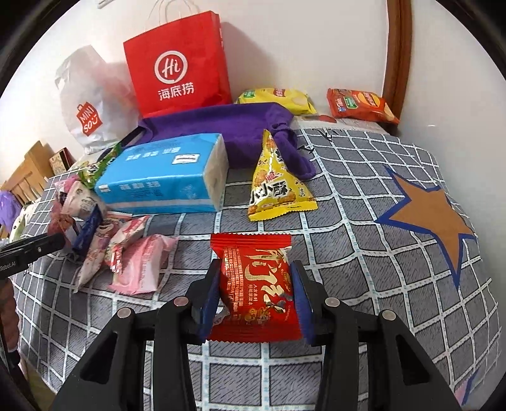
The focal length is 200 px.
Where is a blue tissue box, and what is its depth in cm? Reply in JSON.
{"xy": [180, 174], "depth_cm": 16.5}
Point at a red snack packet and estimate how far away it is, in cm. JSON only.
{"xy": [255, 283], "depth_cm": 10.1}
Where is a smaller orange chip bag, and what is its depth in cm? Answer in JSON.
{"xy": [366, 106], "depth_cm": 37.9}
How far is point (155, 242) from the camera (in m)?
0.15
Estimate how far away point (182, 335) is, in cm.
6.1
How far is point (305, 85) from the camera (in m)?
0.44
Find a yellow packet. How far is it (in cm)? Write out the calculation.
Position in the image: (278, 193)
Edges: (265, 130), (283, 214)
Size in the image = √((283 − 265)² + (214 − 130)²) = 86 px
Real size ≈ 8.7 cm
Distance = focal length × real size ÷ size in the image = 200 × 8.7 ÷ 86 = 20.2 cm
